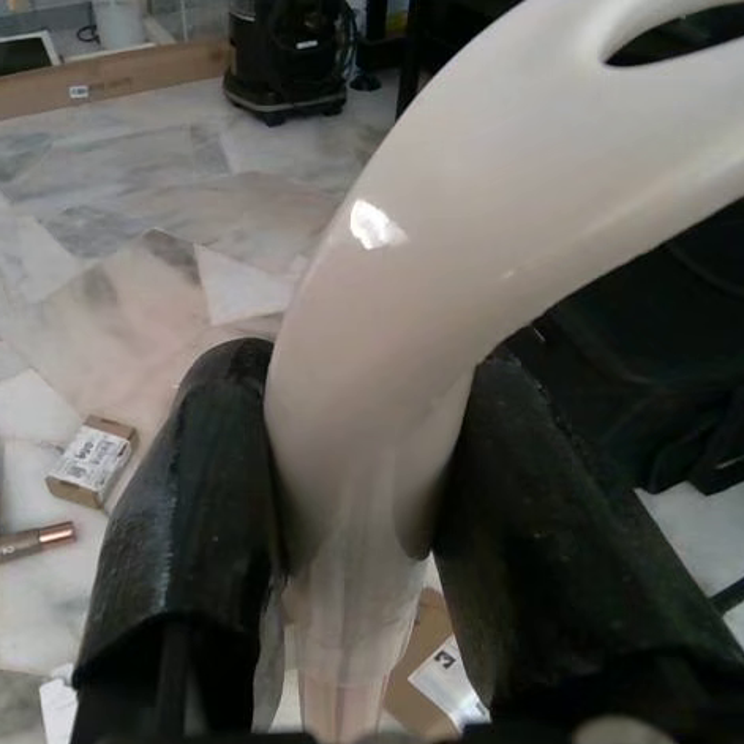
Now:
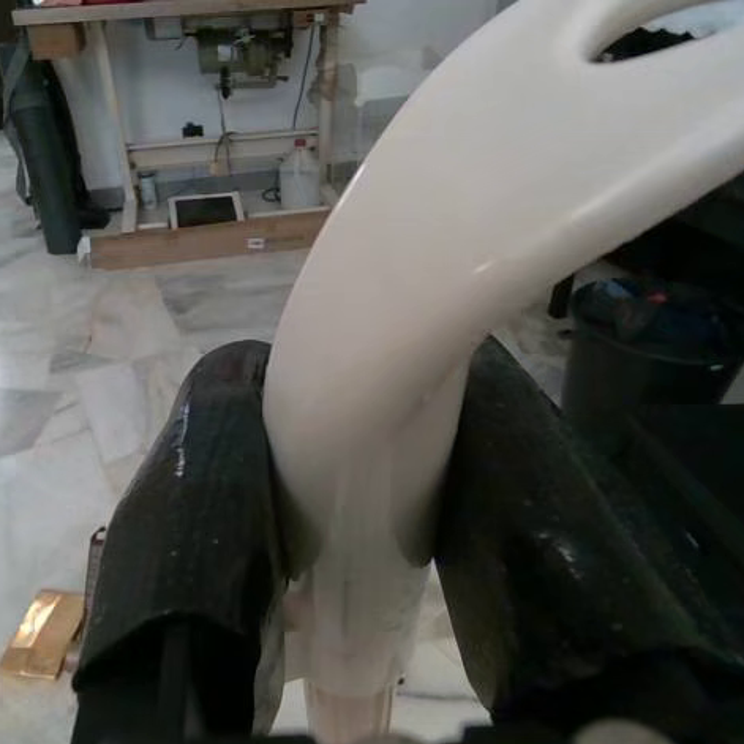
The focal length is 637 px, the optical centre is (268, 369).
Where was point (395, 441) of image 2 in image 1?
on the gripper
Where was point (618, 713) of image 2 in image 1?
on the gripper
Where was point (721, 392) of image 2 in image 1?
hidden
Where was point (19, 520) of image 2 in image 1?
out of view
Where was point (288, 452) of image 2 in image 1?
on the gripper
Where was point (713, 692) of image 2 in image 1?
on the gripper
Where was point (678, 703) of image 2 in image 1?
on the gripper
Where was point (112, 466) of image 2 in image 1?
out of view
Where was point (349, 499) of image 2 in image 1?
on the gripper
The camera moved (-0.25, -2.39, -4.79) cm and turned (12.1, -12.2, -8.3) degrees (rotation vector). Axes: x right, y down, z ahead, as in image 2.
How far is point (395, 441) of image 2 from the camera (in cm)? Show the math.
In image 1: it moves with the camera, so can't triangulate
Depth by eye ≈ 6.3 cm
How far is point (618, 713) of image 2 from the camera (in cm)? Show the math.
In image 1: it moves with the camera, so can't triangulate
Depth by eye ≈ 8.0 cm
